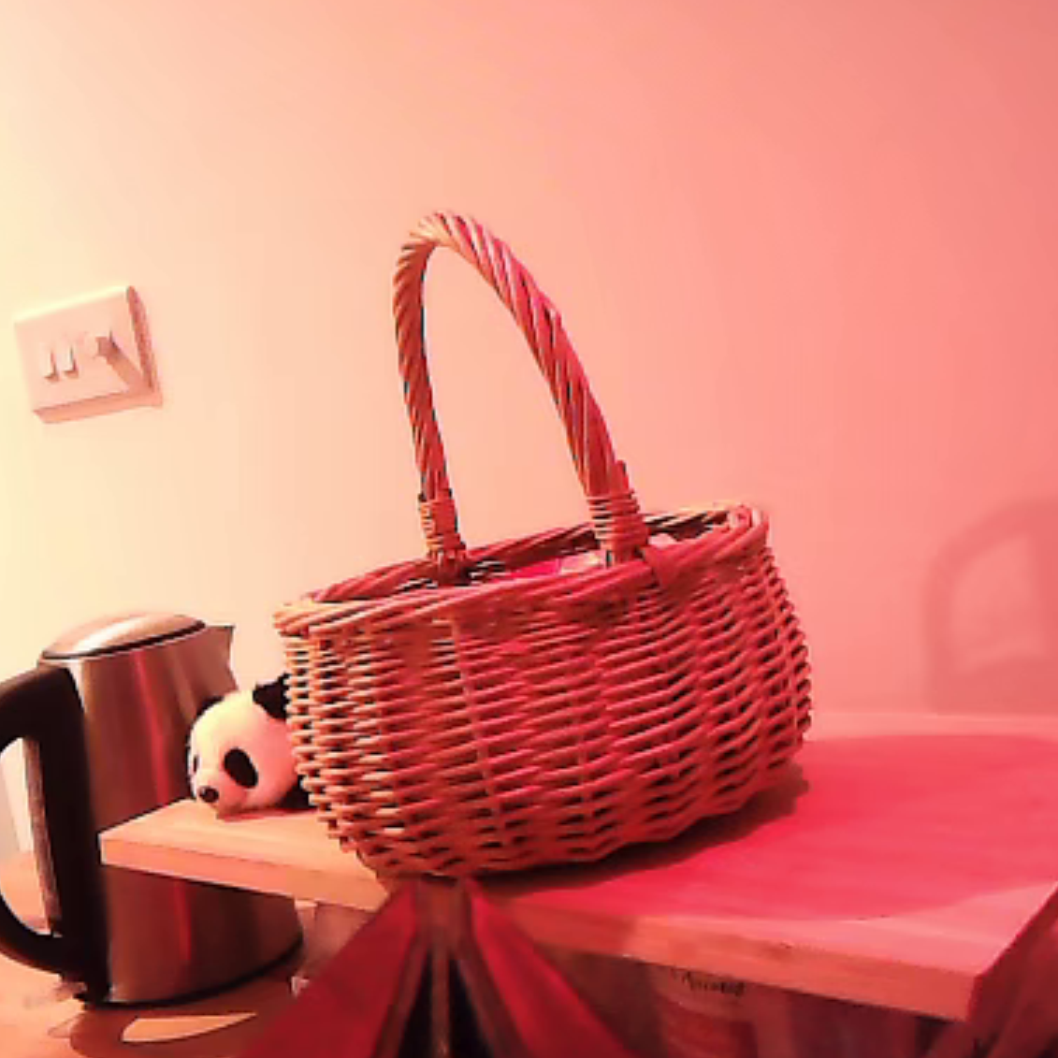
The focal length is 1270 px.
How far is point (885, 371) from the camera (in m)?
0.718
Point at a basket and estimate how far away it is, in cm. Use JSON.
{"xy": [506, 708], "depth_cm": 46.8}
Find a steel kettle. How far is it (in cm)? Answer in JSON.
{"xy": [102, 714], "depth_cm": 73.7}
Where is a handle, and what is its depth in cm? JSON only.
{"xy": [35, 708], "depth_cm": 72.4}
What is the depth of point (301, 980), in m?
0.643
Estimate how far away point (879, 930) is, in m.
0.410
